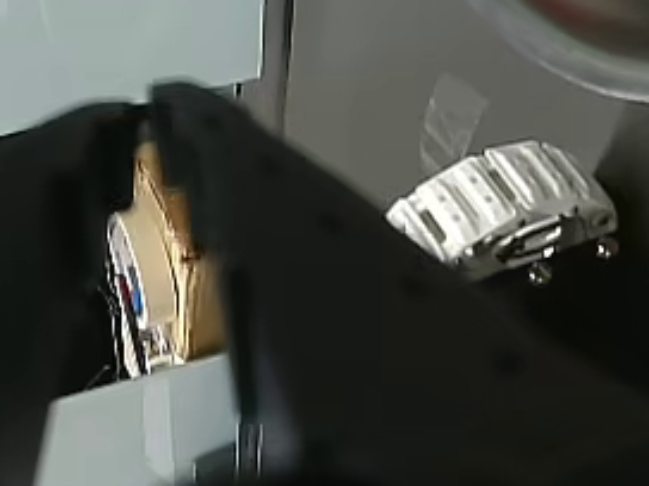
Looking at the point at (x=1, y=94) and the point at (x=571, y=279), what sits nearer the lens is the point at (x=571, y=279).
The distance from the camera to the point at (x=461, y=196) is 0.349 m.
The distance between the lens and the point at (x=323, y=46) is 0.590 m.
